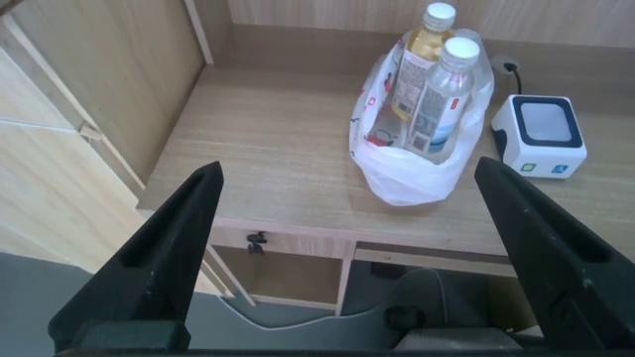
I'd like the distance from the camera to the surface at x=381, y=272.
A) 814mm
B) 1149mm
B
Taking depth into account, what's the distance between the surface at x=381, y=272 and the surface at x=504, y=57?
A) 1589mm
B) 3323mm
C) 6951mm
D) 760mm
D
What's the distance to the surface at x=612, y=221 from the camera position?
A) 315mm
B) 217mm
C) 459mm
D) 149mm
C
Tell me how far into the scene the surface at x=228, y=38 sits, measured from the camera.
A) 1543mm
B) 3392mm
C) 702mm
C
How far from the camera would you say the surface at x=93, y=264 is?
A) 1384mm
B) 1983mm
C) 966mm
C
What is the Euclidean distance between the surface at x=612, y=221 and the surface at x=228, y=38?
A) 745mm
B) 1502mm
C) 1058mm
A
how far between the surface at x=476, y=319 and the surface at x=93, y=264
A) 3164mm
B) 1193mm
C) 1942mm
D) 5153mm
B
